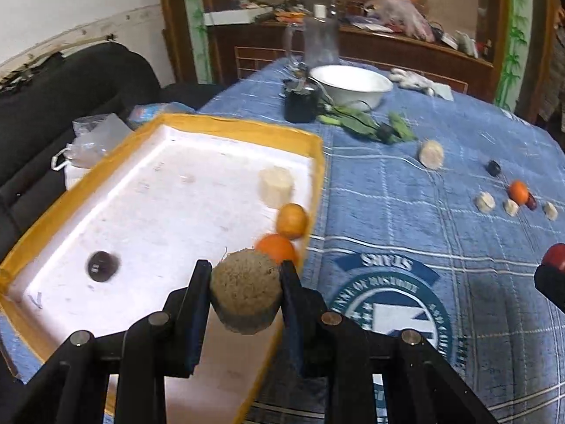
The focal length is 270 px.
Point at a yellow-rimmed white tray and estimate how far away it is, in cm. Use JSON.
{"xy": [142, 208], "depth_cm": 26.1}
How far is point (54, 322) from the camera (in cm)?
16.2
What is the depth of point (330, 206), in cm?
25.7
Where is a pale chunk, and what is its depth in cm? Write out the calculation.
Pixel: (276, 185)
Edge pixels: (258, 187), (293, 187)
Apparent span = 293 - 258 = 35 px
Real span ≈ 3.4 cm
Distance = focal length · real span / apparent span = 270 · 3.4 / 35 = 26.2 cm
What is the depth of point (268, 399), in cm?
13.6
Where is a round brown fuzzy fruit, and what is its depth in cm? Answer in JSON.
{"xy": [245, 293], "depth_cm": 9.6}
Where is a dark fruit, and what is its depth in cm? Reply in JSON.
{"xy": [101, 265], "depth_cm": 19.1}
